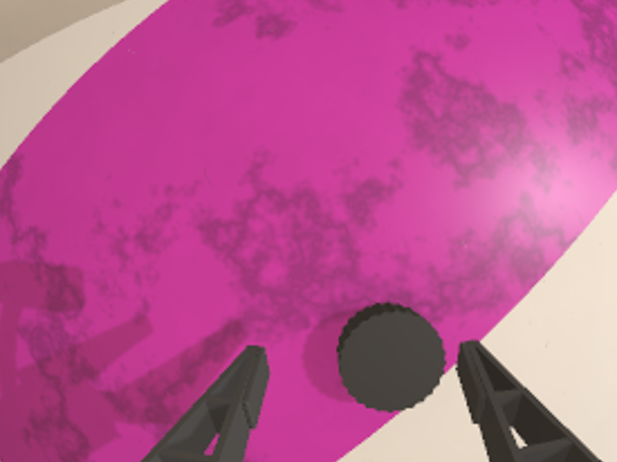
The distance between the lens and the cap at (389, 357) is 20cm.
In the comparison between the point at (521, 66) and the point at (32, 1), the closer to the camera is the point at (521, 66).
The depth of the point at (447, 276) is 22cm.
The distance from the camera to the point at (427, 294) is 22cm.
